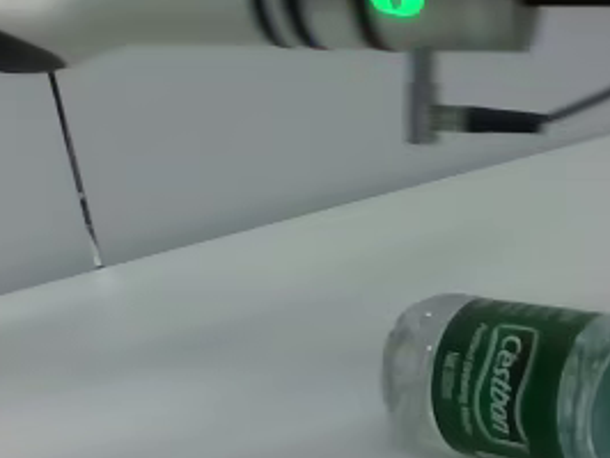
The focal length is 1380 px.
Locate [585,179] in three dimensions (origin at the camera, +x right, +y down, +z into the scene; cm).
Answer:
(17.6, -3.1, 87.1)

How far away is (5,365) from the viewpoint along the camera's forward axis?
0.74m

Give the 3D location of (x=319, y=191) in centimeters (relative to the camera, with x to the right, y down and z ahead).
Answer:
(1.0, -2.5, 91.8)

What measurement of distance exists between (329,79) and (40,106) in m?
0.19

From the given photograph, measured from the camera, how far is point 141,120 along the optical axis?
0.88 meters

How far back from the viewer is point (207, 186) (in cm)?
89.8

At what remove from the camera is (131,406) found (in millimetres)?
655

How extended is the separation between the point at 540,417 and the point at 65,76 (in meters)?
0.47

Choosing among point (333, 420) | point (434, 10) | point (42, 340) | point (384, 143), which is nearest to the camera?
point (434, 10)

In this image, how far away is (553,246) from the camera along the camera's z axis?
76.1 cm

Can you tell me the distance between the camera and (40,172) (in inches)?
34.18

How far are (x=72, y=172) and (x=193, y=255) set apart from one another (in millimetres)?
93

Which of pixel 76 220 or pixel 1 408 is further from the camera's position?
pixel 76 220

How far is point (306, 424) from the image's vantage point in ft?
1.97

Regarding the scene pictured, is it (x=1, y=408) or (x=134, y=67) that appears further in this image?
(x=134, y=67)

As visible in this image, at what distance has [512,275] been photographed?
0.73 metres

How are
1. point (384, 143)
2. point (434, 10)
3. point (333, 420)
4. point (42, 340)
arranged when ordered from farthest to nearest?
point (384, 143) → point (42, 340) → point (333, 420) → point (434, 10)

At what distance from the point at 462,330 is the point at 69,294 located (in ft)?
1.23

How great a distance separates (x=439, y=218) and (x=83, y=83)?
0.774 ft

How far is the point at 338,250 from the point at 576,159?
19.1 cm

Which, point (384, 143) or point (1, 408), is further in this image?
point (384, 143)

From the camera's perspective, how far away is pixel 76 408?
0.66m

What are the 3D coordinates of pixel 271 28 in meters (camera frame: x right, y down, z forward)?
(-0.011, -0.068, 0.470)
